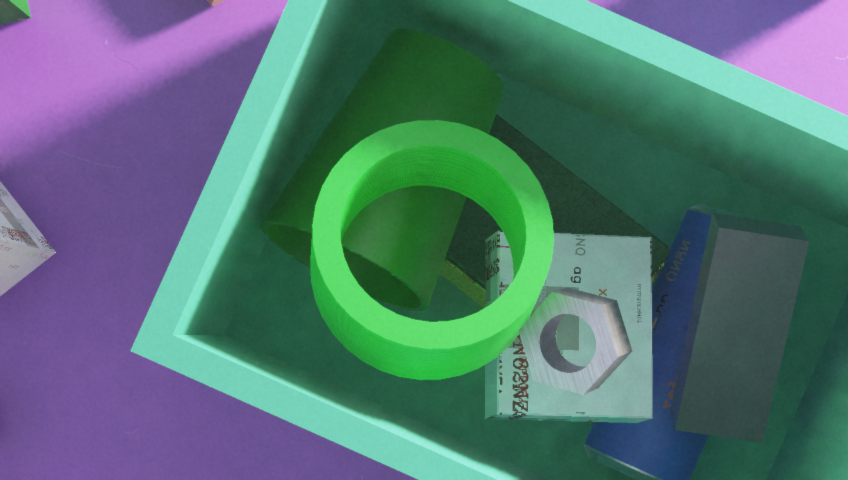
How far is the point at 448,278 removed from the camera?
100.1cm

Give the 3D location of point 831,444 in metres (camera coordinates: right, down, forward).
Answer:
(0.180, 0.090, 0.929)

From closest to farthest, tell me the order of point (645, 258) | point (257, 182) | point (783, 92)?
1. point (783, 92)
2. point (257, 182)
3. point (645, 258)

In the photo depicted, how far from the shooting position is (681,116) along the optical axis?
0.931m

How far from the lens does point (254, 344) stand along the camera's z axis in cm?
104.4

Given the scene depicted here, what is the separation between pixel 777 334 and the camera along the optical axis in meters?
0.955

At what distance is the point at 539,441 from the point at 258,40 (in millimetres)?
245

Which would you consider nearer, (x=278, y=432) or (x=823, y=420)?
(x=823, y=420)

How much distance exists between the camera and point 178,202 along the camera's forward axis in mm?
1050

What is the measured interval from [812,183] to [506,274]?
0.147 meters

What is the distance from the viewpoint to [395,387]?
1.043 meters

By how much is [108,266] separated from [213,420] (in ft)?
0.305

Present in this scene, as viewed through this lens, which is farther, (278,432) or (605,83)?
(278,432)

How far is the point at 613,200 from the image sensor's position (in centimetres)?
104.8

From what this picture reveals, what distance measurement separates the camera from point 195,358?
0.827 m

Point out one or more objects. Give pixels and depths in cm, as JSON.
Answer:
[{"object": "block", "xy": [738, 327], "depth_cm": 95.4}, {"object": "nut", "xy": [548, 353], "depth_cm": 87.9}]

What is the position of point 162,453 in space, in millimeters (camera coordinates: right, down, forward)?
(-130, 106, 1045)

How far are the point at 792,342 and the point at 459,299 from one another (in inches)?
6.57
